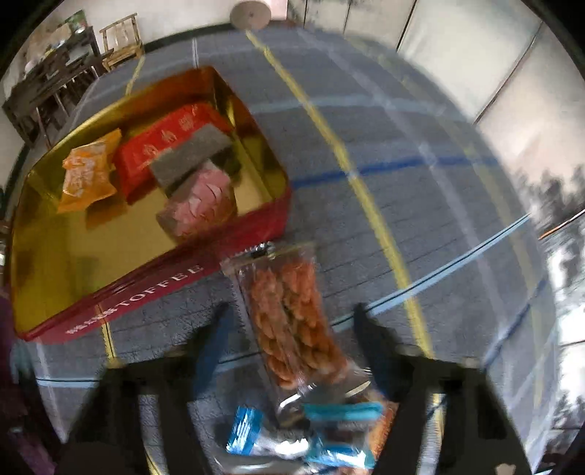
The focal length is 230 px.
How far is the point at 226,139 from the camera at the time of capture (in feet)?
0.385

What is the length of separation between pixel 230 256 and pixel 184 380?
2.77 inches

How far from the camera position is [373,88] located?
0.206 meters

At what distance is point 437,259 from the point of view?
0.465 ft

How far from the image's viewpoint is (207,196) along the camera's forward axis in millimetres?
100

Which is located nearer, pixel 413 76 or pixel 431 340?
pixel 431 340

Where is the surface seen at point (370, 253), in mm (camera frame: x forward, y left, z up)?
(137, -50, -3)

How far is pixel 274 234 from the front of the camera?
125 millimetres

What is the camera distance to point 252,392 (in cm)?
10.3

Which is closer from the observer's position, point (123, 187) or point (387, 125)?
point (123, 187)

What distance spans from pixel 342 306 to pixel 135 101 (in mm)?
224

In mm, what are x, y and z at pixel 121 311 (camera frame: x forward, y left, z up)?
(102, 102, -38)

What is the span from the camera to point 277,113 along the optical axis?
169 millimetres

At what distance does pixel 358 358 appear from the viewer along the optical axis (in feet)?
0.378

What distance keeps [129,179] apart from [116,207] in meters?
0.026

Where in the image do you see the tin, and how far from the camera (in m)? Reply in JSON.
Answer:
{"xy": [164, 289], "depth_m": 0.109}

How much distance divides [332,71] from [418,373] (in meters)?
0.299

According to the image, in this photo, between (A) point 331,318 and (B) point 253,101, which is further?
(B) point 253,101
